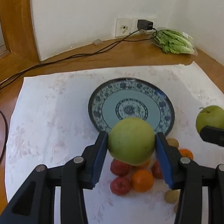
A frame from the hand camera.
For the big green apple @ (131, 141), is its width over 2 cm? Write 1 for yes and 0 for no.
1

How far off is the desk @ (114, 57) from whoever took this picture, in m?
~0.432 m

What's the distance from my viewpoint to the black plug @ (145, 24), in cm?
~52.3 cm

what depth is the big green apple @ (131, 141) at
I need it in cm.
~10.2 cm

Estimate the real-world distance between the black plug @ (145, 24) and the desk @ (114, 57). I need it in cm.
~24.6 cm

